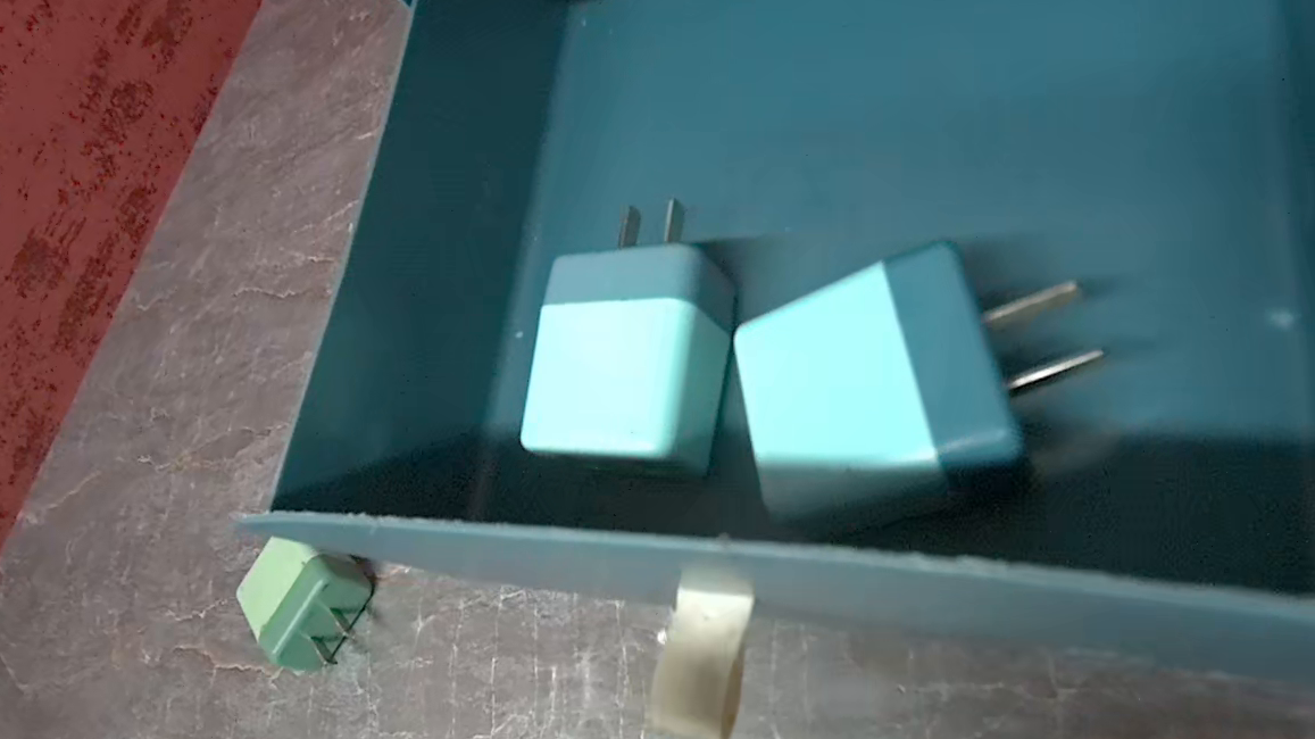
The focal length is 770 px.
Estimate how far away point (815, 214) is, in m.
0.178
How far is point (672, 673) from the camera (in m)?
0.124
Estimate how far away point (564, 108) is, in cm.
23.2
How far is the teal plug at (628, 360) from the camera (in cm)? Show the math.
Physical span ≈ 4.5 cm
Endpoints: (613, 462), (646, 246)
Span in the image = sqrt((646 - 613)^2 + (462 - 246)^2) = 219 px
Depth = focal length * physical span / span in the image = 770 * 4.5 / 219 = 15.8 cm
